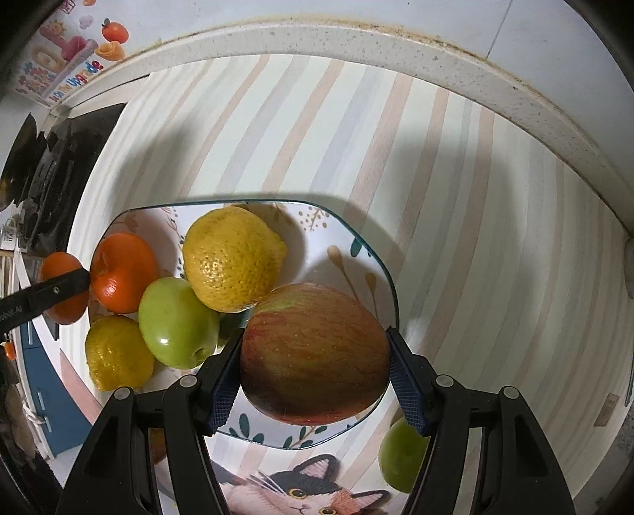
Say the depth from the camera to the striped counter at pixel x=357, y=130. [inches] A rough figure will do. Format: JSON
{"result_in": 6}

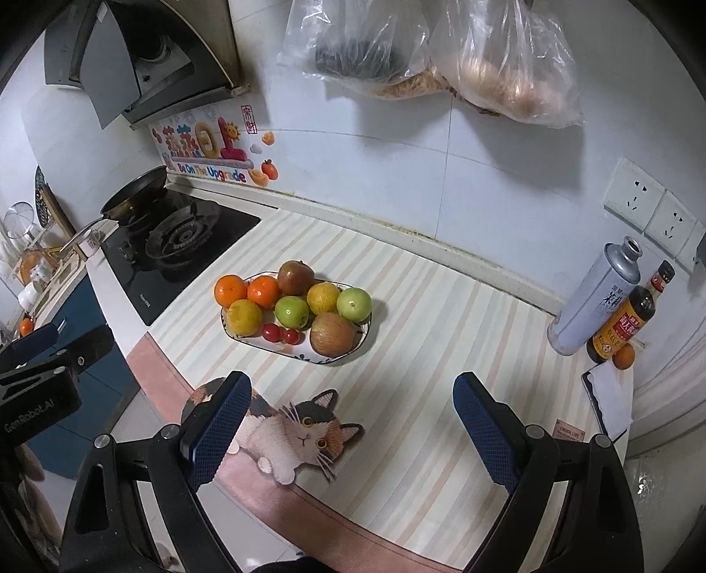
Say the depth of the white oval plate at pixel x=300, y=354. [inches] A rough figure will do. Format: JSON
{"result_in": 17}

